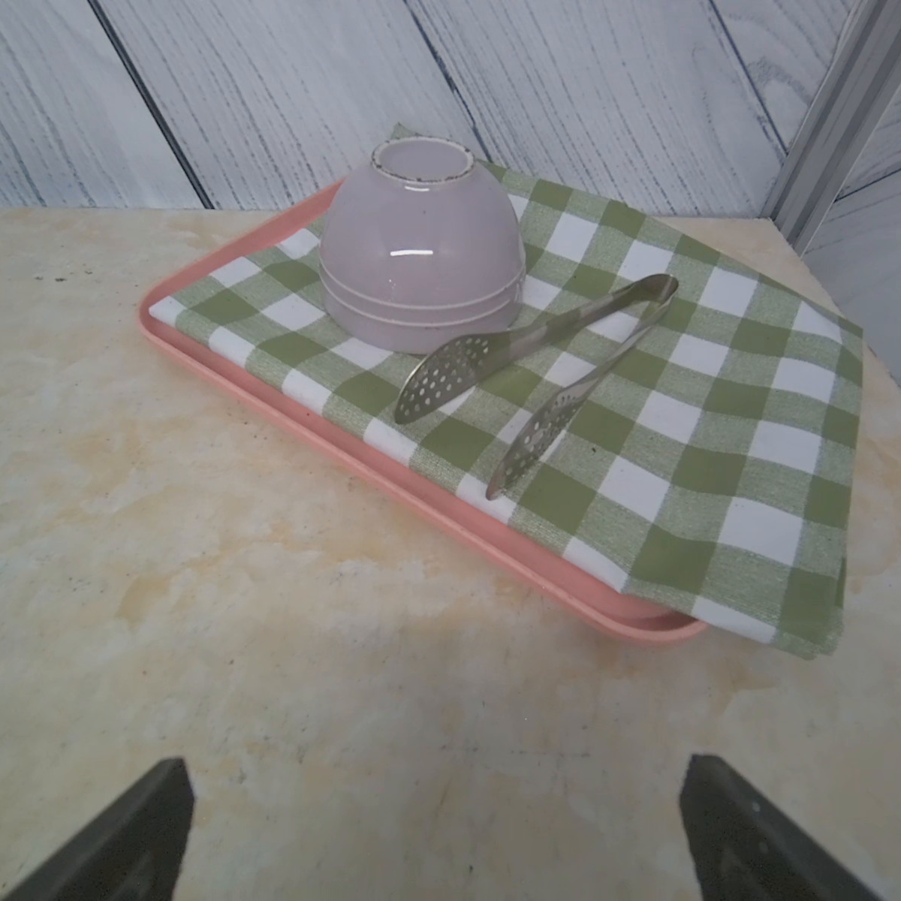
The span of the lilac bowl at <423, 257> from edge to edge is 9.2cm.
